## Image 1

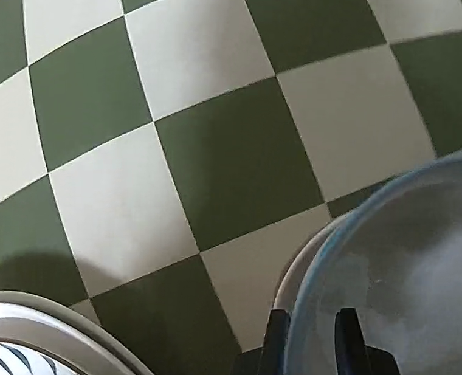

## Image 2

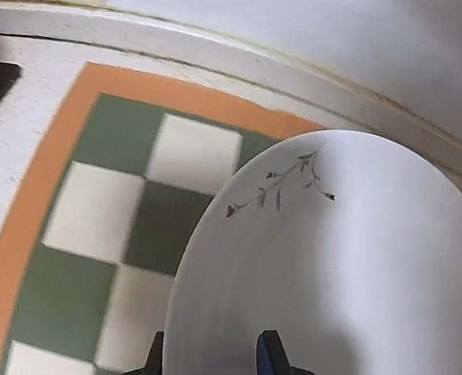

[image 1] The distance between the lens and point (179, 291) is 20 centimetres.
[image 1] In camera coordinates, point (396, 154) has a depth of 20 centimetres.
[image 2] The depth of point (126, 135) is 31 centimetres.
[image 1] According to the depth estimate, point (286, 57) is 21 centimetres from the camera.
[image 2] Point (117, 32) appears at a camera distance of 37 centimetres.
